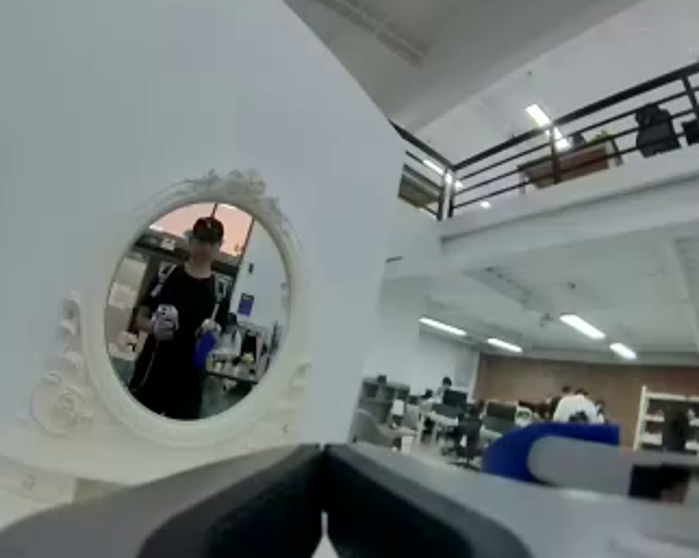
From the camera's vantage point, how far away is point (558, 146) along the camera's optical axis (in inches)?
113.12

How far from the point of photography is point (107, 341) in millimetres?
625

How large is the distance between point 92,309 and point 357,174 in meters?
0.867

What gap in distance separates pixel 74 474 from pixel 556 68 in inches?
209.53

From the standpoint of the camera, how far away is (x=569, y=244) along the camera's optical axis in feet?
7.921

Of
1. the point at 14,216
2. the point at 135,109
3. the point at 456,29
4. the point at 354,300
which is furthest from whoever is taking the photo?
the point at 456,29

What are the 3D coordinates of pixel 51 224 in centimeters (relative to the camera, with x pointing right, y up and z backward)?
(-67.8, 12.9, -57.2)

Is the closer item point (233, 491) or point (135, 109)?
point (233, 491)

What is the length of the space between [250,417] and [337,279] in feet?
1.522

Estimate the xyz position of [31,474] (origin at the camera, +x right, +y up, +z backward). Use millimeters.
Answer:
(-602, -381, -404)

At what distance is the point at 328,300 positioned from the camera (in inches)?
37.56

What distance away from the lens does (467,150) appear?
16.898ft

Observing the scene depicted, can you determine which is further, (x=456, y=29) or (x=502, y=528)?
(x=456, y=29)

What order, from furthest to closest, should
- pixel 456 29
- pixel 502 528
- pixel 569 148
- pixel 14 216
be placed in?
pixel 456 29, pixel 569 148, pixel 14 216, pixel 502 528

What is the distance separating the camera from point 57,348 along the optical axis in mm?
549

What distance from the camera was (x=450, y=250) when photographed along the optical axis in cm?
340.8

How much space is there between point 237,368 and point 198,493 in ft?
2.601

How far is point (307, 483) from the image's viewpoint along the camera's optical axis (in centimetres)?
9.5

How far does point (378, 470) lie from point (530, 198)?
3098 millimetres

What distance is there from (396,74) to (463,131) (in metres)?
1.398

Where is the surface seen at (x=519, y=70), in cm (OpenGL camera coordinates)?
(213.7, 255.0, -347.2)

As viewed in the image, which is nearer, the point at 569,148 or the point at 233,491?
the point at 233,491

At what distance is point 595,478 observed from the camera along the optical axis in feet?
0.405
